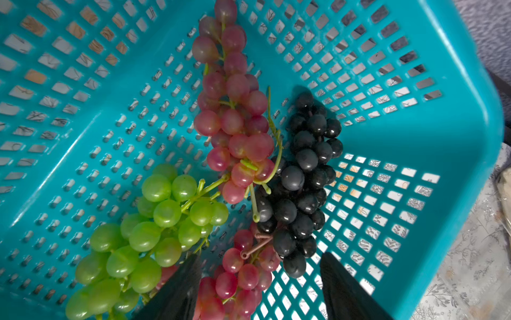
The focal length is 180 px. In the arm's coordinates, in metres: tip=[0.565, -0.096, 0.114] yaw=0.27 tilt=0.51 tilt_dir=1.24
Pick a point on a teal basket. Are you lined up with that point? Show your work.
Teal basket: at (456, 116)
Spot straight below the gripper: (231, 208)
Error right in the image: about 0.136 m
Error up in the image: about 0.074 m
Image right, in the arm's axes = (cos(yaw), sin(yaw)) = (cos(0.27), sin(0.27)) = (0.964, 0.267)
Image up, in the arm's axes = (-sin(yaw), cos(yaw)) = (-0.267, 0.964)
Move = error right * image right + error up * image up = 0.136 * (0.964, 0.267) + 0.074 * (-0.267, 0.964) = (0.111, 0.108) m
New position = tip + move = (0.565, -0.096) + (0.111, 0.108) = (0.676, 0.012) m
Distance to move = sqrt(0.111^2 + 0.108^2) = 0.155 m
Lined up (within 0.02 m)? 0.155 >= 0.02, so no
